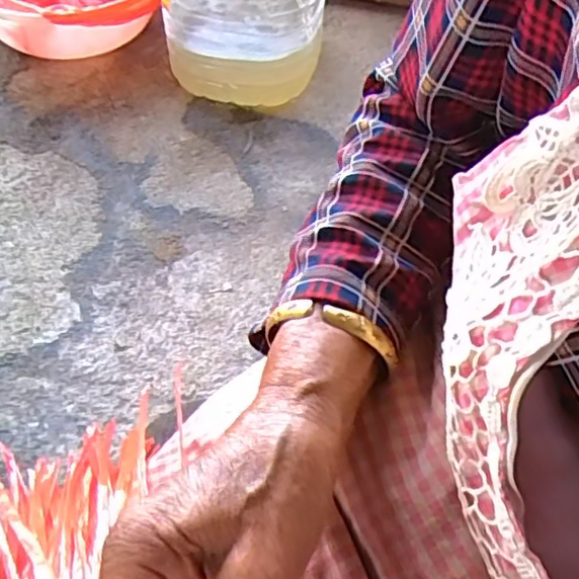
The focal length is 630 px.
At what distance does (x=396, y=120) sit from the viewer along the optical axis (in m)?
0.334

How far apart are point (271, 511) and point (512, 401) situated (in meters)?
0.088

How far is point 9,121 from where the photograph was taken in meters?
0.964

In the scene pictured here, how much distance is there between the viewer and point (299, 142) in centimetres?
97.3

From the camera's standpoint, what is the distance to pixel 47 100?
1007 millimetres

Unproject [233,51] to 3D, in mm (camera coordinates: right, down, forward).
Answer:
(-82, -350, 901)

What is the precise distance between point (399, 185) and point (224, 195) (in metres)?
0.626

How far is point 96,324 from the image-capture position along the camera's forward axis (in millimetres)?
790

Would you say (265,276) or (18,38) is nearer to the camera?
(265,276)

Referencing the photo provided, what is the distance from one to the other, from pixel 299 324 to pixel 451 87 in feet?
0.425

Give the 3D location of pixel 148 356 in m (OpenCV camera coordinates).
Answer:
(-0.173, 0.082, 0.774)

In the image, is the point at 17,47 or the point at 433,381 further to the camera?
the point at 17,47

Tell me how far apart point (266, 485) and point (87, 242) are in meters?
0.704

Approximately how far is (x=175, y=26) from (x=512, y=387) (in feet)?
2.870

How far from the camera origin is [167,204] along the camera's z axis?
2.947 ft

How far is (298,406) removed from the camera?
0.786ft

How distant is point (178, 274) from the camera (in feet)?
2.757

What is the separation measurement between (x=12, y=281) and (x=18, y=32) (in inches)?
16.56

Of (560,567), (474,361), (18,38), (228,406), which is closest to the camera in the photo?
(474,361)

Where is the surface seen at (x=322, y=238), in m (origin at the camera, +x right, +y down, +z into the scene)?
(0.016, -0.025, 0.304)

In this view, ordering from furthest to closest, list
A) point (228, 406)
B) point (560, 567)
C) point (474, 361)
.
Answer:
1. point (228, 406)
2. point (560, 567)
3. point (474, 361)

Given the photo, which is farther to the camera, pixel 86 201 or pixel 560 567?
pixel 86 201

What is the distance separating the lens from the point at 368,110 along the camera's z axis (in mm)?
346
